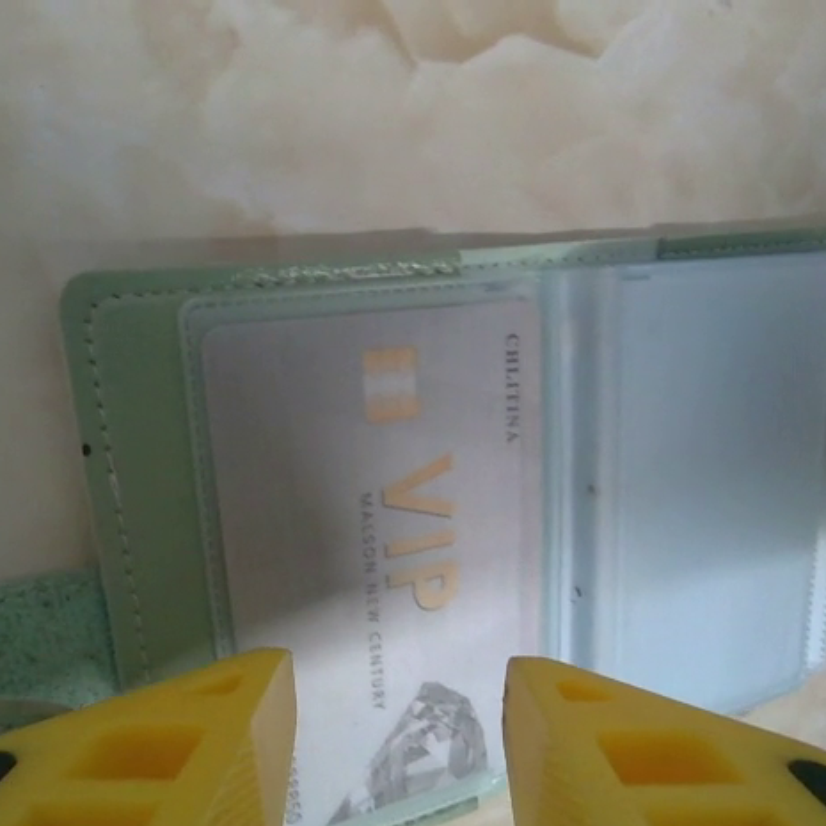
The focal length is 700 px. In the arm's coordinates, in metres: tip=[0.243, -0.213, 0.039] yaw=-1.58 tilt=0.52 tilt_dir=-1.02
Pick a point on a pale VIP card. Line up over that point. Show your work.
Pale VIP card: at (373, 436)
Spot straight below the gripper: (346, 626)
Offset right in the picture ≈ 0.005 m
Offset up in the picture ≈ 0.031 m
Picture right, in the arm's axes = (cos(yaw), sin(yaw)) = (cos(-1.58), sin(-1.58)) = (-0.009, -1.000)
Picture up, in the arm's axes = (-sin(yaw), cos(yaw)) = (1.000, -0.009)
Move = offset right · picture right + offset up · picture up = 0.005 · (-0.009, -1.000) + 0.031 · (1.000, -0.009) = (0.031, -0.005) m
Target = tip + move = (0.243, -0.213) + (0.031, -0.005) = (0.274, -0.218) m
Distance to move = √(0.031² + (-0.005)²) = 0.031 m
Lined up before the move (within 0.02 m)? 0.031 ≥ 0.02, so no
